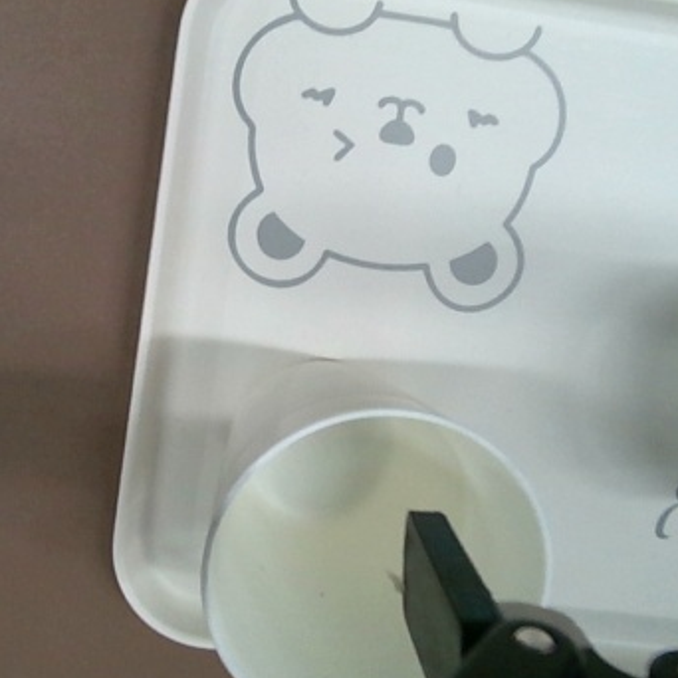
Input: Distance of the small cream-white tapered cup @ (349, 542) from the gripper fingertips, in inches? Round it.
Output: 4 inches.
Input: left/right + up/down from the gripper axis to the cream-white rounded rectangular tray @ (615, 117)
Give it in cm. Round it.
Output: 13 centimetres right / 10 centimetres up.
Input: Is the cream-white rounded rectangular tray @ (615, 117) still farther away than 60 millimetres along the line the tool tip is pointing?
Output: Yes.
